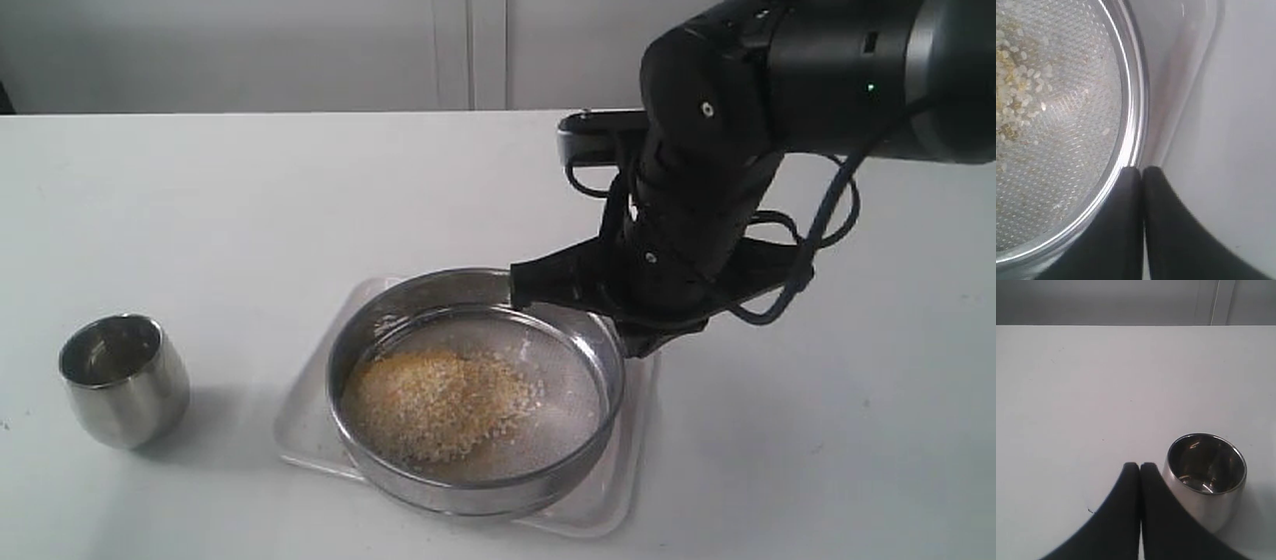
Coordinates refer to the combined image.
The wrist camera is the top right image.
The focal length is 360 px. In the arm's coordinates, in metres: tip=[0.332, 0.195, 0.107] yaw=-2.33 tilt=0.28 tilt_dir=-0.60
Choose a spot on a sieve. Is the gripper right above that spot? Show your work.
Sieve: pixel (1077, 150)
Where the gripper would land: (1138, 156)
Offset right in the image ≈ -0.037 m
Offset up in the image ≈ 0.001 m
Image right, in the arm's axes = (cos(yaw), sin(yaw)) = (cos(-2.33), sin(-2.33)) = (-0.688, -0.725)
Image up, in the arm's axes = (-sin(yaw), cos(yaw)) = (0.725, -0.688)
Move = offset right × image right + offset up × image up = -0.037 × (-0.688, -0.725) + 0.001 × (0.725, -0.688) = (0.026, 0.026) m
New position = tip + move = (0.332, 0.195) + (0.026, 0.026) = (0.358, 0.221) m
Distance to move = √(0.026² + 0.026²) = 0.037 m
Lined up (within 0.02 m)? 0.037 ≥ 0.02, so no
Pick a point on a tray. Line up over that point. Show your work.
Tray: pixel (1189, 40)
Where the gripper would land: (1138, 156)
Offset right in the image ≈ 0.029 m
Offset up in the image ≈ 0.067 m
Image right, in the arm's axes = (cos(yaw), sin(yaw)) = (cos(-2.33), sin(-2.33)) = (-0.688, -0.725)
Image up, in the arm's axes = (-sin(yaw), cos(yaw)) = (0.725, -0.688)
Move = offset right × image right + offset up × image up = 0.029 × (-0.688, -0.725) + 0.067 × (0.725, -0.688) = (0.029, -0.067) m
New position = tip + move = (0.332, 0.195) + (0.029, -0.067) = (0.361, 0.128) m
Distance to move = √(0.029² + (-0.067)²) = 0.073 m
Lined up before the move (within 0.02 m)? 0.073 ≥ 0.02, so no
